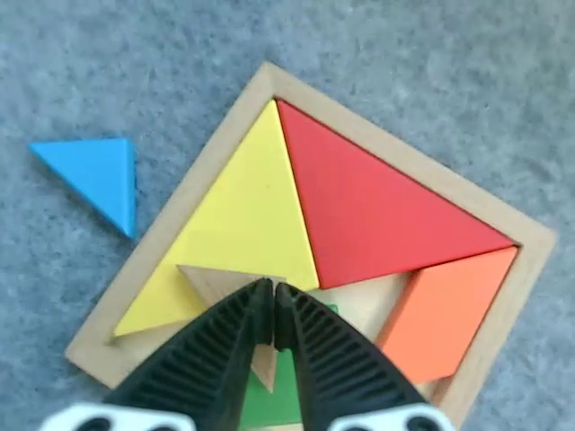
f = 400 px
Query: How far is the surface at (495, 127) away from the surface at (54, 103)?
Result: Approx. 0.165 m
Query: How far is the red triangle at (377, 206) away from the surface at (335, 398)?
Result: Approx. 0.074 m
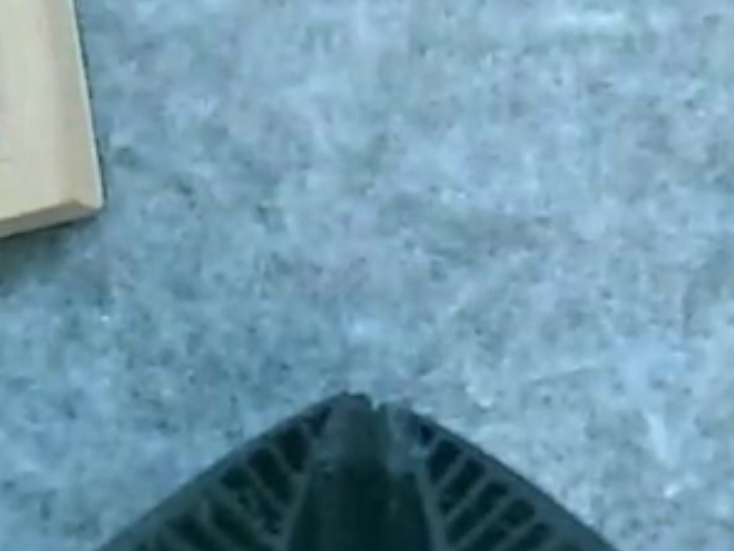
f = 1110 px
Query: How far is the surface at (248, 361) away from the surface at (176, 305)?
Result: Approx. 0.012 m
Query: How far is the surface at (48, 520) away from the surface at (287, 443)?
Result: Approx. 0.045 m
